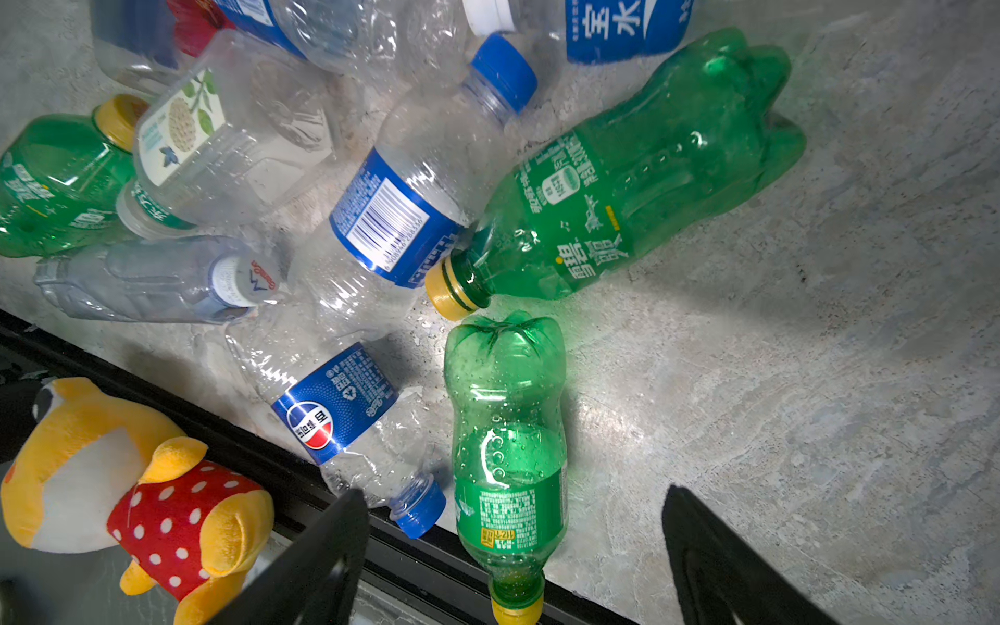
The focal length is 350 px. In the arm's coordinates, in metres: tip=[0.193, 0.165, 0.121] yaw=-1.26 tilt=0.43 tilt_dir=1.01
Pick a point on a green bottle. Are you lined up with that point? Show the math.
Green bottle: pixel (508, 433)
Where the gripper would land: (556, 393)
Gap right in the image ≈ -0.020 m
Gap up in the image ≈ -0.014 m
Image right, in the arm's axes = (cos(yaw), sin(yaw)) = (cos(-1.26), sin(-1.26)) = (0.306, -0.952)
Image up, in the arm's axes = (-sin(yaw), cos(yaw)) = (0.952, 0.306)
Move = gap right × image right + gap up × image up = -0.020 × (0.306, -0.952) + (-0.014) × (0.952, 0.306) = (-0.019, 0.015) m
Goal = tip + move = (0.193, 0.165) + (-0.019, 0.015) = (0.174, 0.180) m
Distance to move = √((-0.019)² + 0.015²) = 0.024 m
Lined up (within 0.02 m)? 0.024 ≥ 0.02, so no
